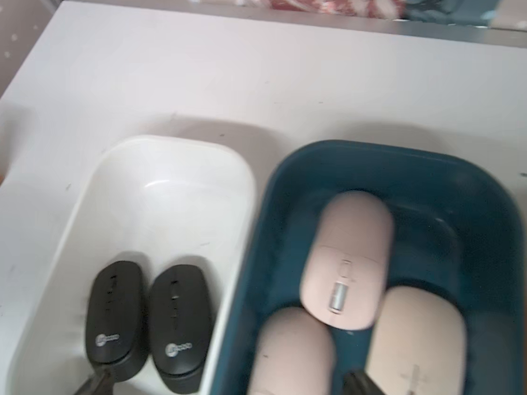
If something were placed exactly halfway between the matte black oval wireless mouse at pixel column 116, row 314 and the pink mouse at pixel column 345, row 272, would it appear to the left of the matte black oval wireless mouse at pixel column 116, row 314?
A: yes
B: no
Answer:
B
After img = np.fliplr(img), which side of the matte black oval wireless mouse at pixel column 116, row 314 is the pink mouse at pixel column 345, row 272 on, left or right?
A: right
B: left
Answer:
B
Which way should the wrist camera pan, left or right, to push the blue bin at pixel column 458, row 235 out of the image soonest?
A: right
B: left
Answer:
B
